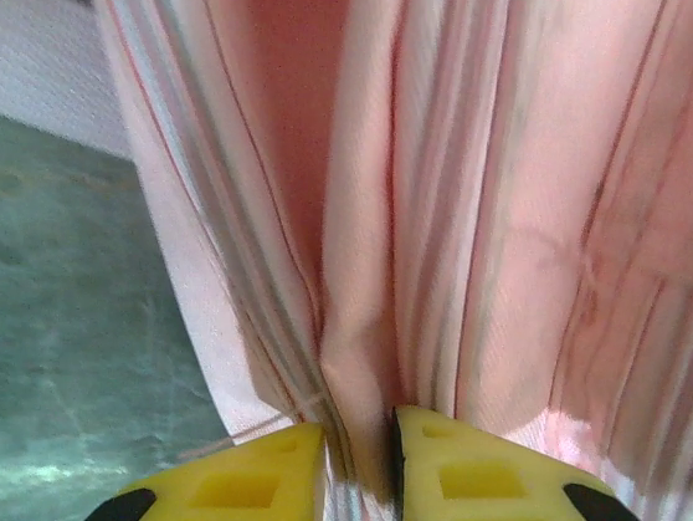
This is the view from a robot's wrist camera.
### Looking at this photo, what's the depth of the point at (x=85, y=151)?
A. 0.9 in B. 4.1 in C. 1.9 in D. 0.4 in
B

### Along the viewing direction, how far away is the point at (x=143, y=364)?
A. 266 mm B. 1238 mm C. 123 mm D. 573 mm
C

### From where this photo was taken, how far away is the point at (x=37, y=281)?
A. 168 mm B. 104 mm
B

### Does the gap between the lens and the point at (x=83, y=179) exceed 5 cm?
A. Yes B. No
A

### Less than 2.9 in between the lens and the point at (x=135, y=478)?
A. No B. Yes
A

